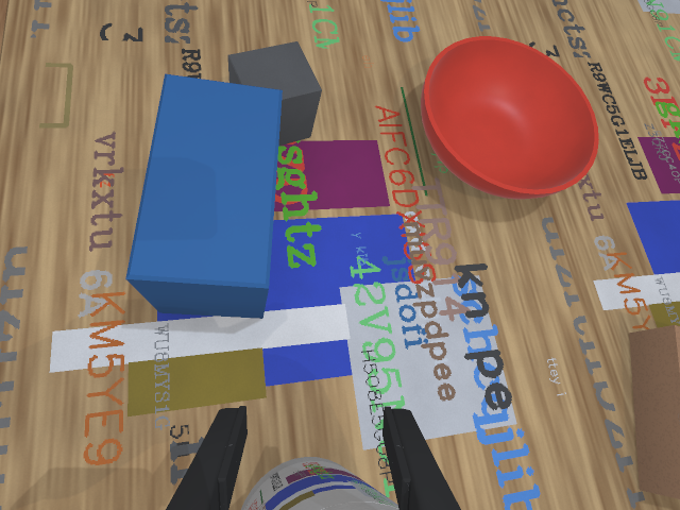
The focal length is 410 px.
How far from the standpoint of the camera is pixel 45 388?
7.35 inches

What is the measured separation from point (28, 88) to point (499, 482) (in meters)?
0.342

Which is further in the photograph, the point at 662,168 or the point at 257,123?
the point at 662,168

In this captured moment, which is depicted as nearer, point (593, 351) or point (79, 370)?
point (79, 370)

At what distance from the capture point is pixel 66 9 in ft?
0.841

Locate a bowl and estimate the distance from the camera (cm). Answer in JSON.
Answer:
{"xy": [508, 118], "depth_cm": 29.7}

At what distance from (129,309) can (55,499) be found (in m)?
0.086

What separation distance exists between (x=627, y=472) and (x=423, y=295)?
5.73 inches

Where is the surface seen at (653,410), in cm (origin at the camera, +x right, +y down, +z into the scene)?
(17.3, 8.6, 23.5)

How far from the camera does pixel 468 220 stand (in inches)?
10.49

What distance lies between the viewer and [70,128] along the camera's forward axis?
0.231 m

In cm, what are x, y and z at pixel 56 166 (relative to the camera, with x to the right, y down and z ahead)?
(-15.7, -4.9, 22.2)

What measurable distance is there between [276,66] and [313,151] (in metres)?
0.056

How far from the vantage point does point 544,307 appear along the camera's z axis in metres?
0.257

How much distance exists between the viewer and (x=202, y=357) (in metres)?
0.206

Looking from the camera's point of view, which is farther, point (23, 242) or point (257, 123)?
point (23, 242)

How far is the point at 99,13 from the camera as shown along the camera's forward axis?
0.260 metres

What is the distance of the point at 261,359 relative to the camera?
21.2 cm

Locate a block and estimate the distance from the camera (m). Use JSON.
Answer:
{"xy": [208, 200], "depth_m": 0.164}
